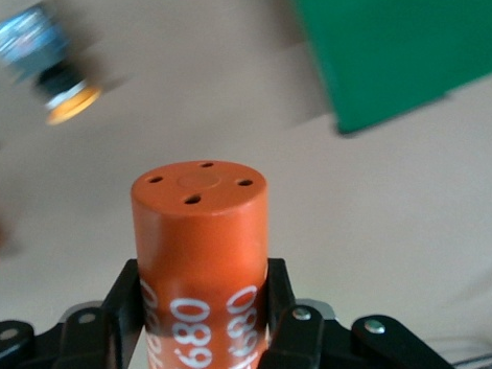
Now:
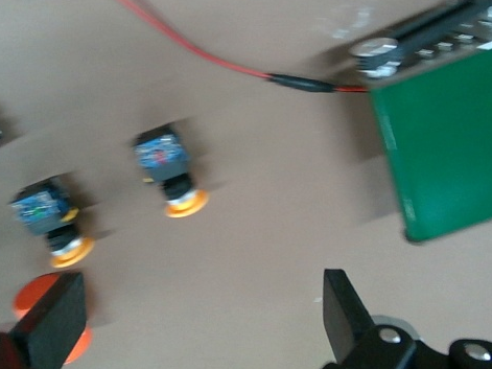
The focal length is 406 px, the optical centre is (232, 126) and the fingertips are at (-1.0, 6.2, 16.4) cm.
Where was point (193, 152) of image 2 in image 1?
[79, 40]
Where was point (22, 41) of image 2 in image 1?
out of view
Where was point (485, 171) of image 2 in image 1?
[418, 35]
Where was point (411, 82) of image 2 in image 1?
out of view
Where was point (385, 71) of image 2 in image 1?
out of view
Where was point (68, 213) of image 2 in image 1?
out of view
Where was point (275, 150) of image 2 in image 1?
[180, 33]
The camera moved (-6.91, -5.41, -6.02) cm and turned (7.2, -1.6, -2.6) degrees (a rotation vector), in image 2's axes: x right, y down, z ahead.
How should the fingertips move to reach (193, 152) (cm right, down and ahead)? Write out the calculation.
Match in image 1: (79, 40)
Lens distortion: small
Without the rotation = (79, 40) rotated by (-7.2, 1.6, 2.6) degrees = (97, 86)
Parallax in x = 97 - 193 = -96 px
Pixels from centre = 97 - 232 = -135 px
Depth = (focal length * move right - pixels from centre * move ahead) / parallax = (406 * (-6.91) - (-135) * (-6.02)) / (-96) = (-2805.46 - 812.7) / (-96) = -3618.16 / (-96) = 37.7 cm
Right of the camera = (x - centre x) * depth / focal length = (193 - 232) * 37.7 / 406 = -3.6 cm
Down from the camera = (y - centre y) * depth / focal length = (152 - 126) * 37.7 / 406 = 2.4 cm
From the fingertips = (right, down, depth) - fingertips = (-3.6, 2.4, 37.7) - (-1.0, 6.2, 16.4) = (-2.6, -3.8, 21.3) cm
If I closed now, would that point be between the fingertips? no
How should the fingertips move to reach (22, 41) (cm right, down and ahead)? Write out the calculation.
Match in image 1: out of view, so can't triangulate
Estimated depth: about 32.2 cm
Right of the camera: about -16.8 cm
Down from the camera: about -6.8 cm
From the fingertips = (right, down, depth) - fingertips = (-16.8, -6.8, 32.2) - (-1.0, 6.2, 16.4) = (-15.8, -13.0, 15.8) cm
If I closed now, would that point be between the fingertips? no
